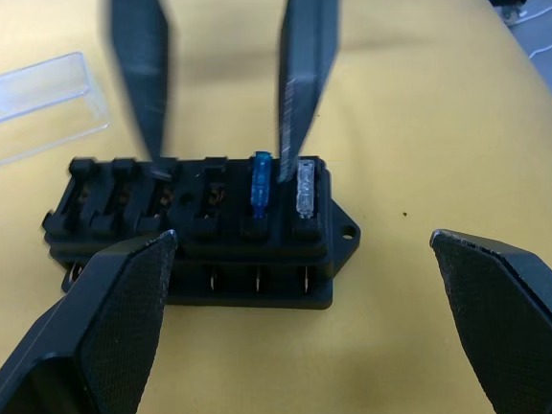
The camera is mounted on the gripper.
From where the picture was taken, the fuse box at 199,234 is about 0.115 meters away.
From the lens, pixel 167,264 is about 0.099 meters away.
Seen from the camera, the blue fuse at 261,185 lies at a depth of 0.119 meters.
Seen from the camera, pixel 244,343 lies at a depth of 0.126 meters.
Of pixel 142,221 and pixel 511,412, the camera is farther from pixel 142,221.
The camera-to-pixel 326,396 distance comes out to 0.113 meters.
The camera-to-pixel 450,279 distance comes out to 0.094 meters.
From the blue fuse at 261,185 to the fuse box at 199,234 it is 0.024 meters.
